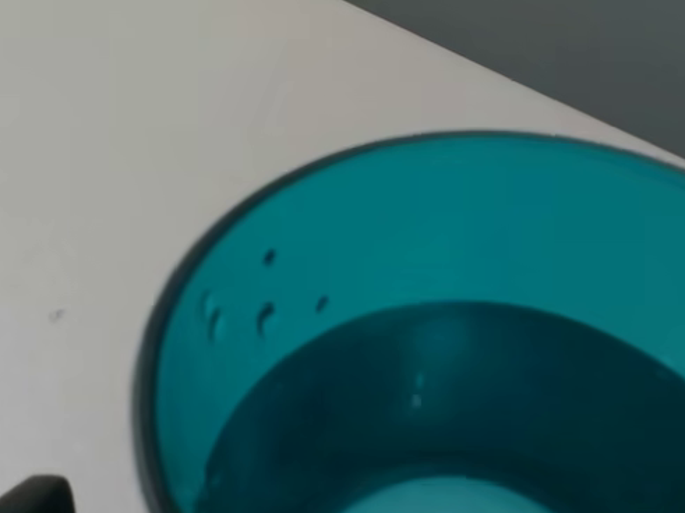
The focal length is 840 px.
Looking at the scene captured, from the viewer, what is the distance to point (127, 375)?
186 millimetres

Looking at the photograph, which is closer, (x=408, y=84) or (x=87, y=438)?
(x=87, y=438)

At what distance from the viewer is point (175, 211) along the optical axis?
227 mm

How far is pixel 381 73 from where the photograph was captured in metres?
0.279

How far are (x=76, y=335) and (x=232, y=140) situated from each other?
0.081 meters

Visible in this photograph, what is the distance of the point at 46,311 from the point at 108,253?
0.89 inches

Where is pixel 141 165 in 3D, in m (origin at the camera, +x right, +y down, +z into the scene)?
(-0.056, -0.025, 0.239)

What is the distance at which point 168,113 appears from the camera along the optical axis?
258mm

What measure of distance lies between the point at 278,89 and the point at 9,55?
8.6 centimetres

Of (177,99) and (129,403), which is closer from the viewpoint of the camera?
(129,403)

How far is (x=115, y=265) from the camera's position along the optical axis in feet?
0.691

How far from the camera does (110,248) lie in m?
0.215

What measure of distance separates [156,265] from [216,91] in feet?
0.257

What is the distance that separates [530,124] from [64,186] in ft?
0.454

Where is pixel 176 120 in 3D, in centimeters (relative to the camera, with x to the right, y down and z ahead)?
(-4.9, -4.0, 25.5)

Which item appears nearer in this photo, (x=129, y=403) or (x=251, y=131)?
(x=129, y=403)

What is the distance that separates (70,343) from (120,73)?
112 millimetres

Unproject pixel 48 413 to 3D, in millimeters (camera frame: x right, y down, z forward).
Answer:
(-61, 33, 178)

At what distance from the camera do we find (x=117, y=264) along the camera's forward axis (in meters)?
0.211

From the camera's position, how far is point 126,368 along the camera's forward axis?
188 millimetres

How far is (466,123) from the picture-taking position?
261 mm
